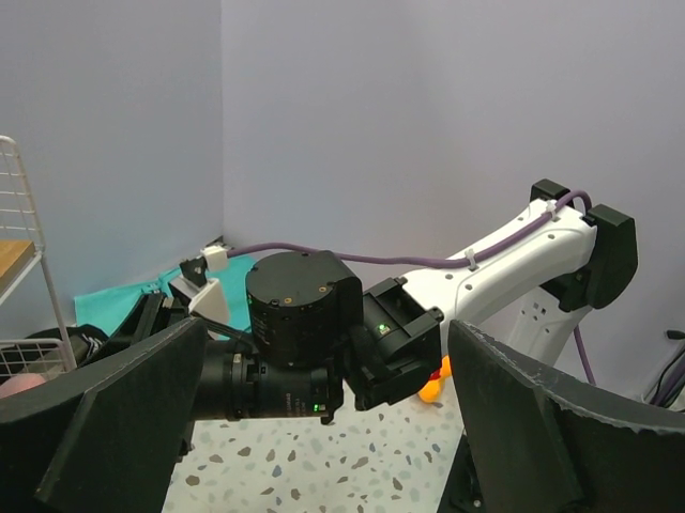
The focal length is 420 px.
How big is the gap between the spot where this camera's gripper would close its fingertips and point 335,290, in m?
0.109

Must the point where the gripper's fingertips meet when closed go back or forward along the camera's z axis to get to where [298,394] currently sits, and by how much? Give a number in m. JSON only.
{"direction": "forward", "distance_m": 0.130}

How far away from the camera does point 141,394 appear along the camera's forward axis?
0.331ft

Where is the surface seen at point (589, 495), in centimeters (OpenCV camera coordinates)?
(3.8, 3.7, 6.5)

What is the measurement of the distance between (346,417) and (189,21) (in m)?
0.800

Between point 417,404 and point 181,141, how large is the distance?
724mm

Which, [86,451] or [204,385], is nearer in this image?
[86,451]

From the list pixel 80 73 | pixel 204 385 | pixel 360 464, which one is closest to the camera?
pixel 204 385

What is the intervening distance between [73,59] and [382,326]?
2.212ft

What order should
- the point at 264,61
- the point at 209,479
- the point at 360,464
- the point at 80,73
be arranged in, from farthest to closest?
the point at 264,61 → the point at 80,73 → the point at 360,464 → the point at 209,479

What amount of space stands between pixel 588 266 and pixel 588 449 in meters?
0.374

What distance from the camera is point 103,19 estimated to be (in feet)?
2.186

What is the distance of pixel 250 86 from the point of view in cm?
91.4

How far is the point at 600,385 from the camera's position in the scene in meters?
0.819

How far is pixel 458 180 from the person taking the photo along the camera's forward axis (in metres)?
0.785

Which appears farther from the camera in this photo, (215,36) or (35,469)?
(215,36)

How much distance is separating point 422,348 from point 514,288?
0.109m

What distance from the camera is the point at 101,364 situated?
0.320 ft

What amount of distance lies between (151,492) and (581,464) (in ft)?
0.331

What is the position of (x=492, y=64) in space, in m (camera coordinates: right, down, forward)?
(0.236, -0.321, 0.679)

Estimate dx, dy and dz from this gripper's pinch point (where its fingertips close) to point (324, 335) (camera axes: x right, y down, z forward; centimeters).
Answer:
(-0.7, 2.3, 11.4)

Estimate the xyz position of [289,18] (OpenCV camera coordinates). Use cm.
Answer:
(-11.7, -47.2, 80.9)

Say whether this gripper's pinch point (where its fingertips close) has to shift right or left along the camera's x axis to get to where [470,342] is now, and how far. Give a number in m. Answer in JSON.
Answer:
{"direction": "right", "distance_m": 0.044}

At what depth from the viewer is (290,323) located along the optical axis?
0.245 m

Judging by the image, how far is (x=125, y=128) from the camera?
0.769 m

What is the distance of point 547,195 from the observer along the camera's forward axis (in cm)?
39.5

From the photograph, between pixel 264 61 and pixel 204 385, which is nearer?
pixel 204 385
